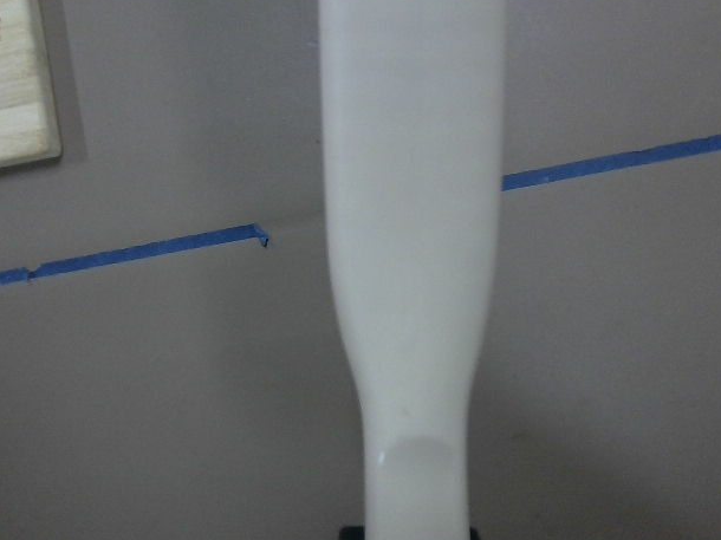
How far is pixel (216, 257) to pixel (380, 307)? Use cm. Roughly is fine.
30 cm
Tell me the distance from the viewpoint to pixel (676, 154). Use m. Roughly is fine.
The depth is 0.35 m.
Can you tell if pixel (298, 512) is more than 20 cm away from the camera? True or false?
true
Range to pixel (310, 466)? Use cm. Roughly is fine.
Roughly 40 cm.
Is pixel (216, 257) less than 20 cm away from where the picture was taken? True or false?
false
